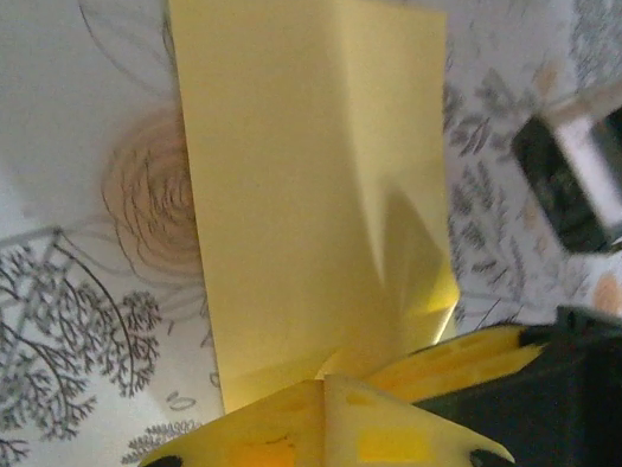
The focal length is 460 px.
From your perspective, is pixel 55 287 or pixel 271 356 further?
pixel 271 356

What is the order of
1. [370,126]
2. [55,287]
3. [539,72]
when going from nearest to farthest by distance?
[55,287], [370,126], [539,72]

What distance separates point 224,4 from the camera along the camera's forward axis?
11.3 centimetres

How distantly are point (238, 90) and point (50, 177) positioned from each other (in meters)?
0.049

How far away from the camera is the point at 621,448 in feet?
0.319

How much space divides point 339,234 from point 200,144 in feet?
0.164

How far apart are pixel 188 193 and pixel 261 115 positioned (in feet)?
0.095

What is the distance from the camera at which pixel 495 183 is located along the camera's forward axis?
19.0 centimetres

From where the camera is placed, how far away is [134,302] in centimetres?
10.4

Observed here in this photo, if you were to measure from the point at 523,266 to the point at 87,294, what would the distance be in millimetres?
180

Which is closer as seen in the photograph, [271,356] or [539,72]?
[271,356]

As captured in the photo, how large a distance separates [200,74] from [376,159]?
0.202 feet

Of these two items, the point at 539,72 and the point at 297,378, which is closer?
the point at 297,378

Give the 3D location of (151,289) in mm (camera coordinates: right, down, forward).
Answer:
(-36, 13, 106)

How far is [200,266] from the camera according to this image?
0.113 metres

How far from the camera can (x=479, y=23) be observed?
7.03 inches

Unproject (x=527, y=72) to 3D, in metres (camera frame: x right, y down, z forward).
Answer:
(0.096, -0.071, 0.202)

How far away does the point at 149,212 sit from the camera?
0.105 m

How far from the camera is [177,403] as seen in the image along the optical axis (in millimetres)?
111

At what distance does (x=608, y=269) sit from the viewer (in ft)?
0.875

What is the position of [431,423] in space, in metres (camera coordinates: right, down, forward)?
(0.019, 0.029, 0.071)

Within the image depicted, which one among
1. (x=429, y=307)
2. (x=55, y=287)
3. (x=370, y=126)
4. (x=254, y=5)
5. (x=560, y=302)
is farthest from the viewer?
(x=560, y=302)

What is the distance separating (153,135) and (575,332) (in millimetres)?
114
